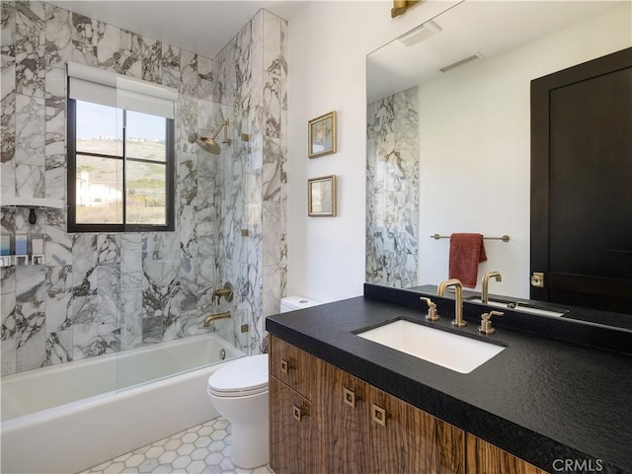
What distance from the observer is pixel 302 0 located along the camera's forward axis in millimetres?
2078

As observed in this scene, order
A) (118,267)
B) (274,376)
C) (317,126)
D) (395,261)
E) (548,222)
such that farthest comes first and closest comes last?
(118,267) → (317,126) → (395,261) → (274,376) → (548,222)

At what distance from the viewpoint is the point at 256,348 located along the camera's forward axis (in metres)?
2.27

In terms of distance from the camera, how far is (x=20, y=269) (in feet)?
6.86

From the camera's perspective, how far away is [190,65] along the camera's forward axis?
280 cm

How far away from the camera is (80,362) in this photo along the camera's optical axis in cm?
224

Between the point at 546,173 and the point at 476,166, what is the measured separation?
0.25m

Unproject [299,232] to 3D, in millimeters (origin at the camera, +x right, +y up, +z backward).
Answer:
(-116, 32, -2234)

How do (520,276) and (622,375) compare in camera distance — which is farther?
(520,276)

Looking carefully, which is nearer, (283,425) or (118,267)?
(283,425)

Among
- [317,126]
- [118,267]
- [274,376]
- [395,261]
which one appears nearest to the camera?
[274,376]

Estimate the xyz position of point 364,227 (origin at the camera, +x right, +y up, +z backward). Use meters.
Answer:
(0.27, 0.05, -1.75)

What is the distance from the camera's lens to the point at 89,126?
7.80 feet

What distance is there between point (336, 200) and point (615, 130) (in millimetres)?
1257

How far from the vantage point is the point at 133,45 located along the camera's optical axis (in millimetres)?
2506

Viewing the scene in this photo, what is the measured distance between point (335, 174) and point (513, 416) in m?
1.52

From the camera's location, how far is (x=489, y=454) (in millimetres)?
641

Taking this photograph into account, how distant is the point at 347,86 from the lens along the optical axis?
1.84m

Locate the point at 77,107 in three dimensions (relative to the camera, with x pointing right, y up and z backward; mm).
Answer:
(-1762, 960, -2324)

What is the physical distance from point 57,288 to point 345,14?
262 centimetres

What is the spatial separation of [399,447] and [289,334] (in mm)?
513

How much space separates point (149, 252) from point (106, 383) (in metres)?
0.98
